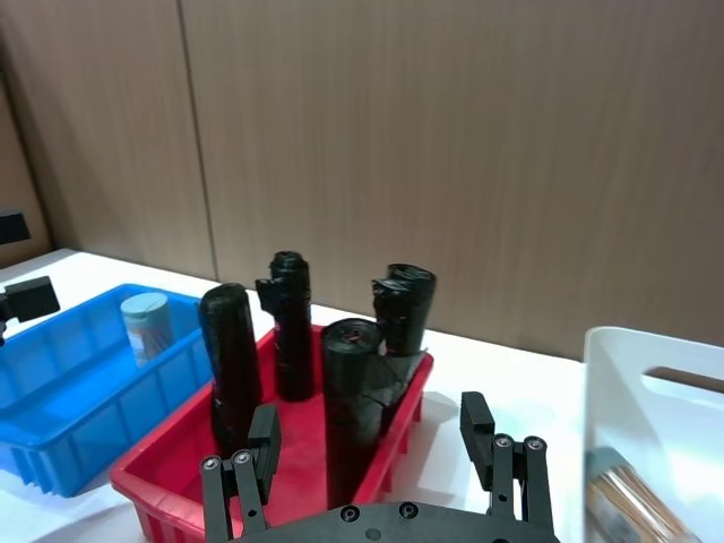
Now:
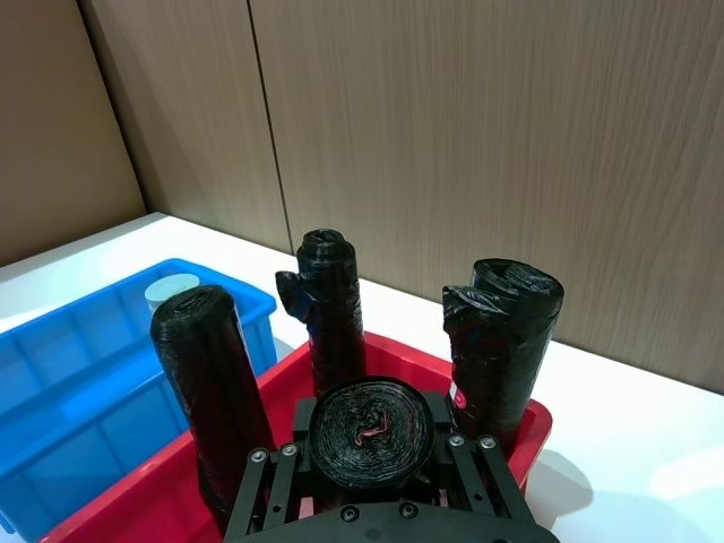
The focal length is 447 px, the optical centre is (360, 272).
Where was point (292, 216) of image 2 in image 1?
[219, 249]
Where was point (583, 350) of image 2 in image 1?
[446, 333]
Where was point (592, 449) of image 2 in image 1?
[456, 387]
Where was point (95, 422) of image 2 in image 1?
[116, 397]
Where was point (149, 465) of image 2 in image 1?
[180, 412]
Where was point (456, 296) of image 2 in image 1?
[380, 284]
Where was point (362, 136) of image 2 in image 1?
[285, 186]
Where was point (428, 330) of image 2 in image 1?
hidden
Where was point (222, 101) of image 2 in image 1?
[155, 152]
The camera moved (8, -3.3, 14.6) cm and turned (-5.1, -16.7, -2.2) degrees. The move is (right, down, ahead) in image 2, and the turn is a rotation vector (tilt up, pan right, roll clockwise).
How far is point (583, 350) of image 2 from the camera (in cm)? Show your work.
Same point in image 1: (446, 333)
Lens distortion: small
With the camera's turn undone = (446, 333) rotated by (5.1, 16.7, 2.2) degrees = (590, 303)
Parallax in y = 303 − 350 = -47 px
Pixels from centre = 303 − 272 = 31 px
Depth = (focal length × move down − pixels from centre × move ahead) / parallax = (447 × (-3.3) − 31 × 14.6) / (-47) = (-1475.1 − 452.6) / (-47) = -1927.7 / (-47) = 41.0 cm
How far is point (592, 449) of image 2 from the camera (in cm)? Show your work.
Same point in image 1: (456, 387)
Lens distortion: small
With the camera's turn undone = (456, 387) rotated by (5.1, 16.7, 2.2) degrees = (598, 362)
Parallax in y = 362 − 449 = -87 px
Pixels from centre = 362 − 272 = 90 px
Depth = (focal length × move down − pixels from centre × move ahead) / parallax = (447 × (-3.3) − 90 × 14.6) / (-87) = (-1475.1 − 1314) / (-87) = -2789.1 / (-87) = 32.1 cm
